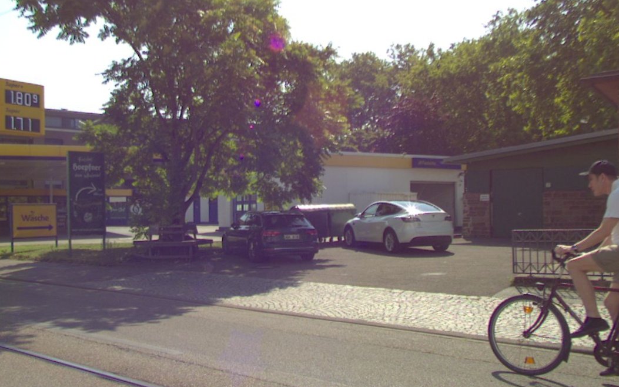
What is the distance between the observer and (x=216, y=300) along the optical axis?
404 inches

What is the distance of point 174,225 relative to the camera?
17.1 meters

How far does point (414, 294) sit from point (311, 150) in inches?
308

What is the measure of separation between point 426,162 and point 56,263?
25081mm

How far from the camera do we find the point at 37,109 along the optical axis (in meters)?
22.8

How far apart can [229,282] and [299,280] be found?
59.3 inches

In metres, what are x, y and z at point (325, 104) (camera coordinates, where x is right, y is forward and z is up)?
(0.52, 20.78, 3.01)

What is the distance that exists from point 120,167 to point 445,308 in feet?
49.3

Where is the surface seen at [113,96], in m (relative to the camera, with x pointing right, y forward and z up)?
(-6.50, 18.85, 3.14)

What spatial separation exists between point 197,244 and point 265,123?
4.22 meters

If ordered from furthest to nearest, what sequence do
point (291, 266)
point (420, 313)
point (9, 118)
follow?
point (9, 118)
point (291, 266)
point (420, 313)

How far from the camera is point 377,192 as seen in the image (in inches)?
1384

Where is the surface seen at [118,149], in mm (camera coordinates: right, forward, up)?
(-6660, 19838, 1505)

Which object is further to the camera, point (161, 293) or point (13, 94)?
point (13, 94)

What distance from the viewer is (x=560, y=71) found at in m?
25.4

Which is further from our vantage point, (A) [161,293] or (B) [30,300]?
(A) [161,293]

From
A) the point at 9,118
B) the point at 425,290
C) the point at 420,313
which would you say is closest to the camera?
the point at 420,313

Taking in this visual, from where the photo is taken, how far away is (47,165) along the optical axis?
38.1 metres

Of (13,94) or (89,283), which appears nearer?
(89,283)

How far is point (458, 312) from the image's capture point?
911 centimetres

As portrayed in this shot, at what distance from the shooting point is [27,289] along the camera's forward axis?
11.7 meters

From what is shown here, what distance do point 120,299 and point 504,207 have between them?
18.4m

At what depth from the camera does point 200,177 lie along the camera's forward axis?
18.1 meters
